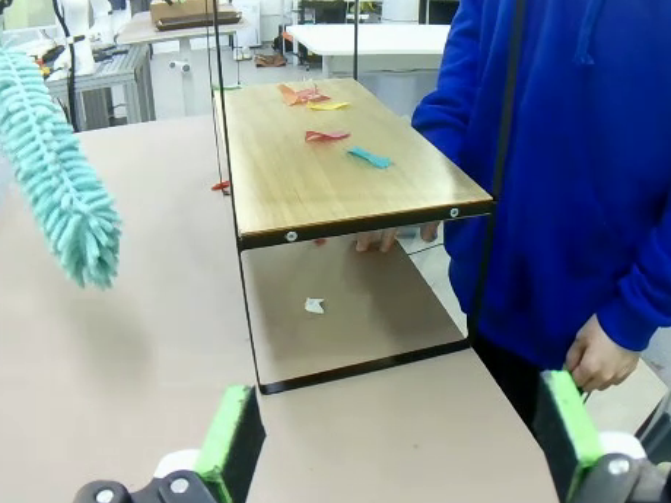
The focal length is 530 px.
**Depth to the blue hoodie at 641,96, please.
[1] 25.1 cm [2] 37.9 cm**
2

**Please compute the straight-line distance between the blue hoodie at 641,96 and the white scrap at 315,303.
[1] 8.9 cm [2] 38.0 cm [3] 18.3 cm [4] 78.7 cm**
2

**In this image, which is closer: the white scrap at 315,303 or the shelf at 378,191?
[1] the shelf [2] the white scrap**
1

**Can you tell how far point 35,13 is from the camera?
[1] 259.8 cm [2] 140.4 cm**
1

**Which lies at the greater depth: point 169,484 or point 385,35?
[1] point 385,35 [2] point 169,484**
1

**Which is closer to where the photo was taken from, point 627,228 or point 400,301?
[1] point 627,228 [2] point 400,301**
1

